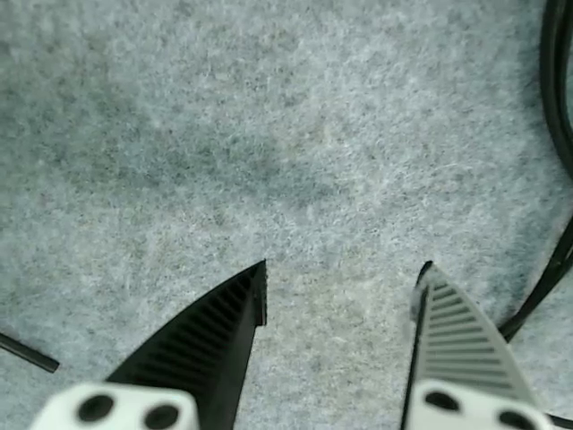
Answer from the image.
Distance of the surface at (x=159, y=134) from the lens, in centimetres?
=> 13.5 cm.
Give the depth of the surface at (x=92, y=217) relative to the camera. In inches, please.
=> Approximately 5.9 in.
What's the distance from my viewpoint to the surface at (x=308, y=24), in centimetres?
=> I'd say 12.0 cm.
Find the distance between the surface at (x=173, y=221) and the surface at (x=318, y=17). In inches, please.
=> 3.4 in or so.
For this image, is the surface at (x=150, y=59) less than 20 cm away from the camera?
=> Yes
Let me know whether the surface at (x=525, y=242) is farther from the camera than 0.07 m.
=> Yes
